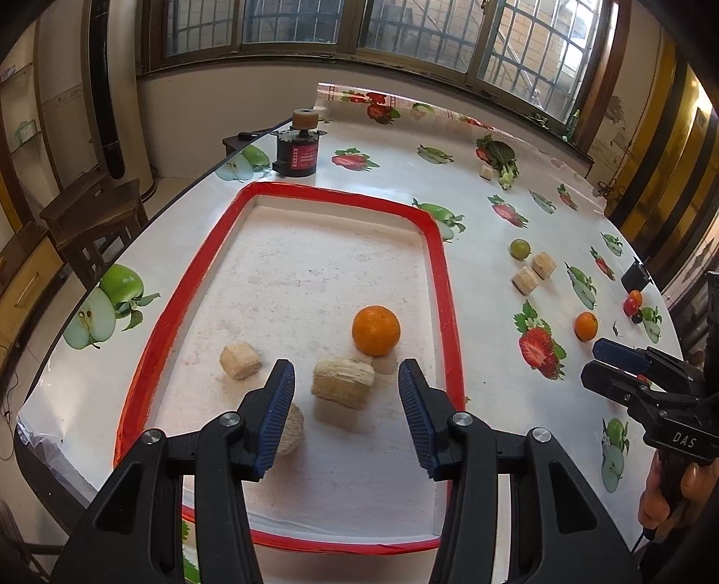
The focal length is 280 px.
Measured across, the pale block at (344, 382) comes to 36 millimetres.
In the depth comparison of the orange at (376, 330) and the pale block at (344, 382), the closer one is the pale block.
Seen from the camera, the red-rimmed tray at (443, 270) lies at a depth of 231 millimetres.
